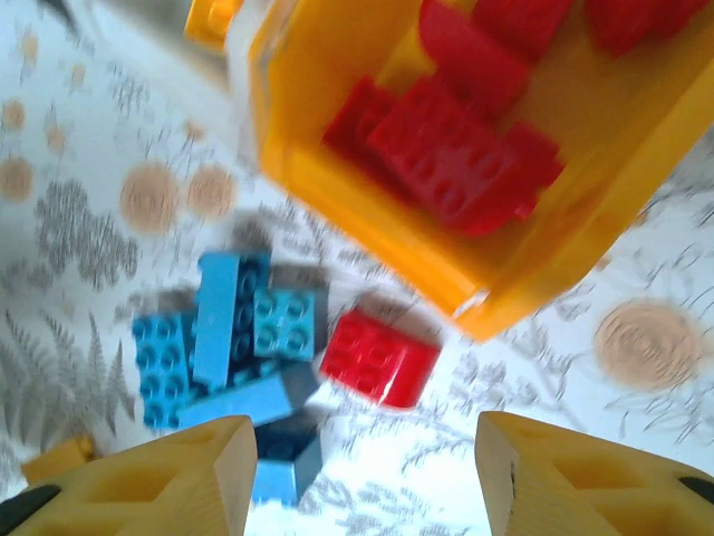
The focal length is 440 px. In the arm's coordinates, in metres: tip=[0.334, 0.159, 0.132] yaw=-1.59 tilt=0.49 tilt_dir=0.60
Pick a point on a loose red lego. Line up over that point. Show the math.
Loose red lego: pixel (379, 356)
Going straight down, the gripper lands at: (437, 332)
Gap right in the image ~ -0.023 m
Gap up in the image ~ -0.008 m
Image right, in the arm's axes = (cos(yaw), sin(yaw)) = (cos(-1.59), sin(-1.59)) = (-0.019, -1.000)
Image up, in the arm's axes = (-sin(yaw), cos(yaw)) = (1.000, -0.019)
Move = gap right * image right + gap up * image up = -0.023 * (-0.019, -1.000) + (-0.008) * (1.000, -0.019) = (-0.008, 0.023) m
Goal = tip + move = (0.334, 0.159) + (-0.008, 0.023) = (0.326, 0.182) m
Length of the move = sqrt((-0.008)**2 + 0.023**2) = 0.024 m
Lined up before the move (within 0.02 m)? 0.024 >= 0.02, so no
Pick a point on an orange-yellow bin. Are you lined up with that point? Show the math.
Orange-yellow bin: pixel (367, 213)
Going straight down, the gripper lands at: (437, 332)
Gap right in the image ~ -0.020 m
Gap up in the image ~ 0.053 m
Image right, in the arm's axes = (cos(yaw), sin(yaw)) = (cos(-1.59), sin(-1.59)) = (-0.019, -1.000)
Image up, in the arm's axes = (-sin(yaw), cos(yaw)) = (1.000, -0.019)
Move = gap right * image right + gap up * image up = -0.020 * (-0.019, -1.000) + 0.053 * (1.000, -0.019) = (0.053, 0.019) m
Goal = tip + move = (0.334, 0.159) + (0.053, 0.019) = (0.387, 0.178) m
Length of the move = sqrt(0.053**2 + 0.019**2) = 0.056 m
Lined up (within 0.02 m)? 0.056 >= 0.02, so no
